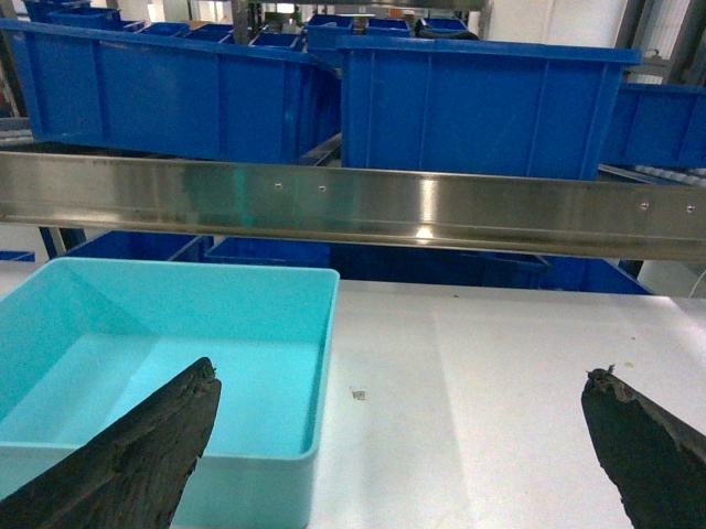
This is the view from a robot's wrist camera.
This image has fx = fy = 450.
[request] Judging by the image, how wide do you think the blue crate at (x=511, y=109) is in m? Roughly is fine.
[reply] 0.15 meters
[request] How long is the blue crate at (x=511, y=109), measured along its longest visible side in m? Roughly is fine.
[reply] 0.32 meters
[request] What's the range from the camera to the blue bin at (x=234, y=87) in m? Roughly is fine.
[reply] 0.66 meters
